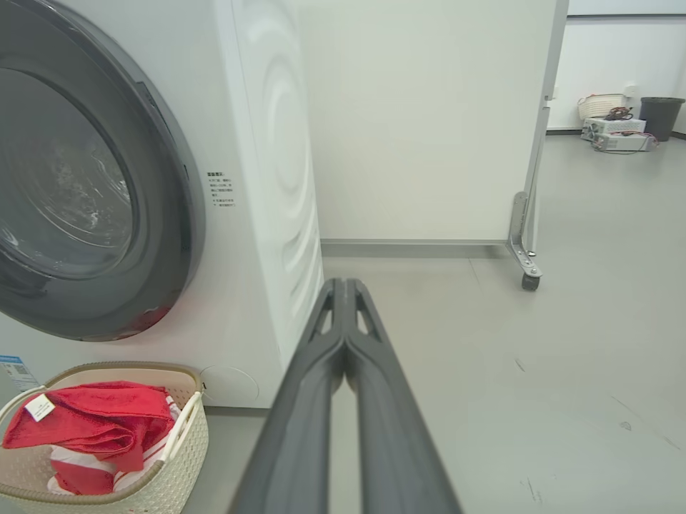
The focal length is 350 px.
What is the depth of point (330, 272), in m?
1.148
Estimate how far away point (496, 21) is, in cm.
79.6
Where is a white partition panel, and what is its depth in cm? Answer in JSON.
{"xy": [431, 122], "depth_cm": 92.3}
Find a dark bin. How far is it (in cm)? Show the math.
Location: (660, 117)
Edges: (641, 108), (674, 121)
Span in the image = √((674 - 641)² + (121 - 108)²) = 35 px
Real span ≈ 24.0 cm
Depth = focal length · real span / span in the image = 350 · 24.0 / 35 = 240.0 cm
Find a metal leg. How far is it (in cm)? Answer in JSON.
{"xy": [519, 228], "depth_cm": 101.6}
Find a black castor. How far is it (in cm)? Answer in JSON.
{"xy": [529, 280], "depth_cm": 93.2}
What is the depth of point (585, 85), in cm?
256.9
